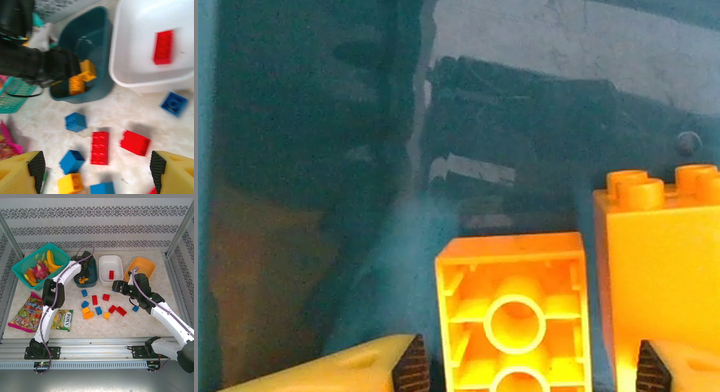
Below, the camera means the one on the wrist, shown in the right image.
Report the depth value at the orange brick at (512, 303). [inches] 4.3
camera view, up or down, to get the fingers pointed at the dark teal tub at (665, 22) up
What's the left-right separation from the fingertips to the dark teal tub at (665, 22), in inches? 1.2 to the right
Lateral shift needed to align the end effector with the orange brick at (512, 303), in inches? 0.2 to the left
